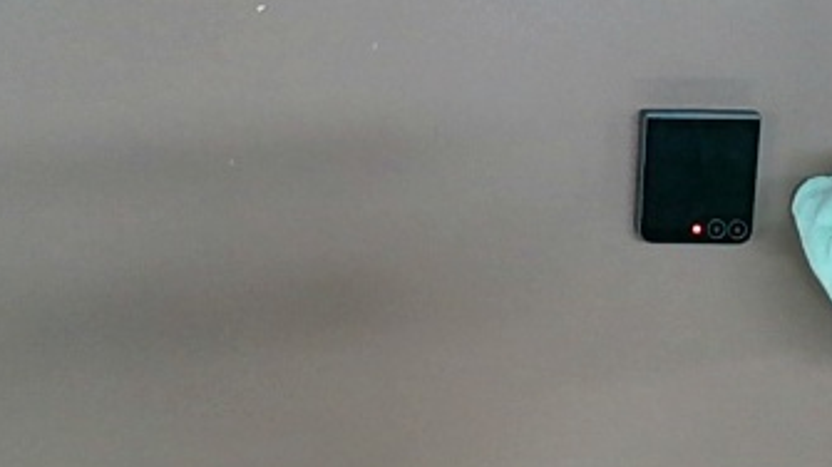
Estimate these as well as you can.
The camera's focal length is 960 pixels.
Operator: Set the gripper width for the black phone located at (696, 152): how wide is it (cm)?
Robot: 7.2 cm
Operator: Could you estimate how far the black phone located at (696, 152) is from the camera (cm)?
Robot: 59.4 cm
